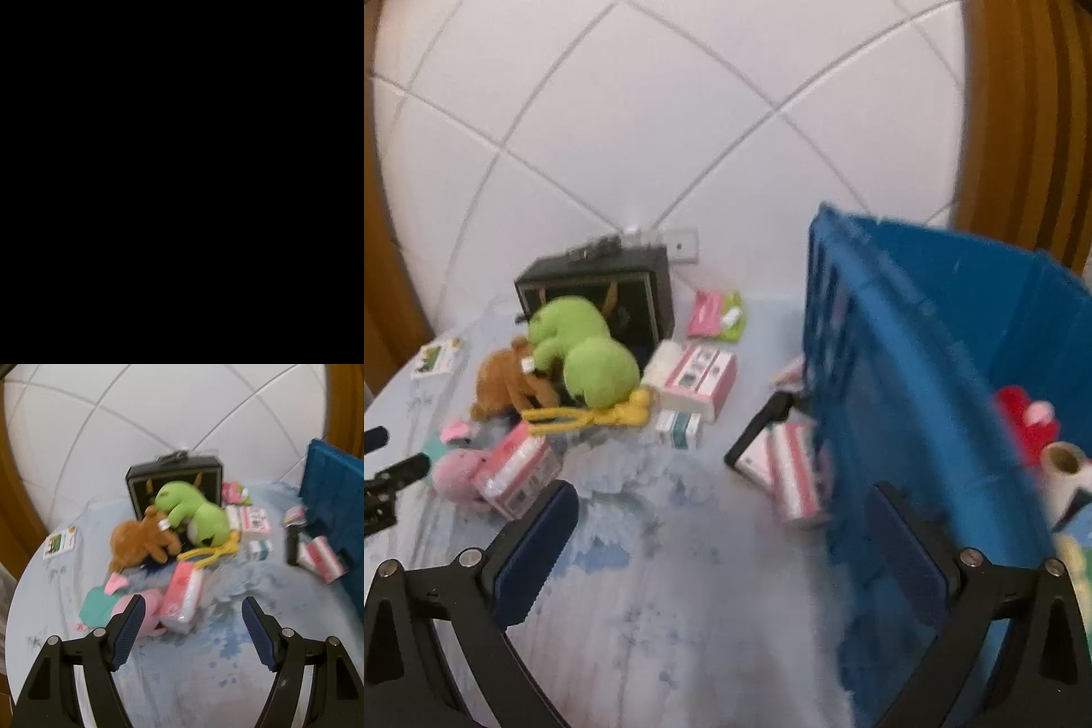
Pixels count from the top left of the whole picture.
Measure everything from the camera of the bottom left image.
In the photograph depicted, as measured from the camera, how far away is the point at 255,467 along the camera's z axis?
666 millimetres

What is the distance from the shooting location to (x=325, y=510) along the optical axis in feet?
1.030

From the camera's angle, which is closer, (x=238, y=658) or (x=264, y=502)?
(x=238, y=658)

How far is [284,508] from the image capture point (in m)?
0.565

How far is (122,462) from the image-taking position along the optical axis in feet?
1.913

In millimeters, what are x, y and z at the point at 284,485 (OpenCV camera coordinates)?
(486, -299, 687)

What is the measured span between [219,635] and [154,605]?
142 mm

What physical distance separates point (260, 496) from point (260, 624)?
67.2 centimetres

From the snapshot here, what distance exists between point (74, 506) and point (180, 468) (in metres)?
0.529

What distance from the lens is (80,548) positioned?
0.512 metres

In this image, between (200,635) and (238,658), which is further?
(200,635)

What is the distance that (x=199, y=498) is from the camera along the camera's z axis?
1.311 feet

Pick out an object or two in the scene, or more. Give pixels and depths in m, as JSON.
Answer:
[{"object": "table", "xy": [193, 686], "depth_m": 0.226}, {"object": "brown bear", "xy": [142, 540], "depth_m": 0.385}]

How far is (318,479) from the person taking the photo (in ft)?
1.037

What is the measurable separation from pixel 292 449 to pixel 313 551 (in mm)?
579

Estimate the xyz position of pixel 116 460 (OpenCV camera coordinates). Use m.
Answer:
(-0.253, -0.332, 0.571)

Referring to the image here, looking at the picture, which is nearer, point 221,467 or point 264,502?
point 221,467

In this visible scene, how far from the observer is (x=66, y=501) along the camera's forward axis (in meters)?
0.627
